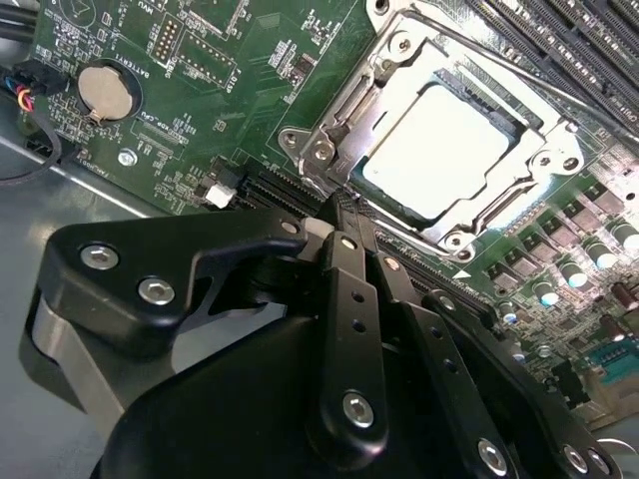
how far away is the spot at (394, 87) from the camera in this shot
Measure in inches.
5.3 in

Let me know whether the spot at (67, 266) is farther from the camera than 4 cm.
Yep

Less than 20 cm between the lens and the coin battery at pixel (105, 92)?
Yep

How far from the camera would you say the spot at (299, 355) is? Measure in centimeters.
7.7 cm

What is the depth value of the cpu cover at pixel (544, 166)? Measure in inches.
5.8 in

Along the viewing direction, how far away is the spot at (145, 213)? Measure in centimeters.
17.6 cm

